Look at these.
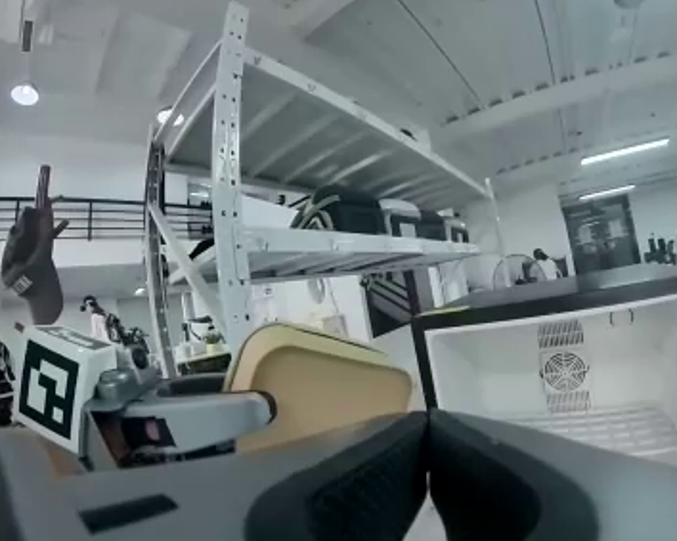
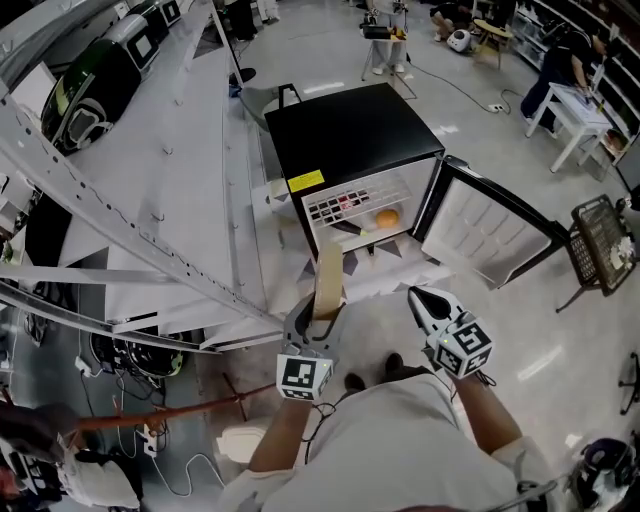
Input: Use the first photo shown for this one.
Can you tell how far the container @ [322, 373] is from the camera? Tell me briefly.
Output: Approximately 216 millimeters.
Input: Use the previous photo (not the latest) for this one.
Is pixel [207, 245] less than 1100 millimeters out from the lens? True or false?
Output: True.
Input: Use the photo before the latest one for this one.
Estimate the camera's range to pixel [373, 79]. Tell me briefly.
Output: 1972 millimeters from the camera.
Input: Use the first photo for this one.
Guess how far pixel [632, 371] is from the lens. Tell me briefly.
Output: 329 millimeters, roughly.
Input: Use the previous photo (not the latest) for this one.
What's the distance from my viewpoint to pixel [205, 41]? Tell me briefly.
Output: Roughly 646 millimeters from the viewpoint.
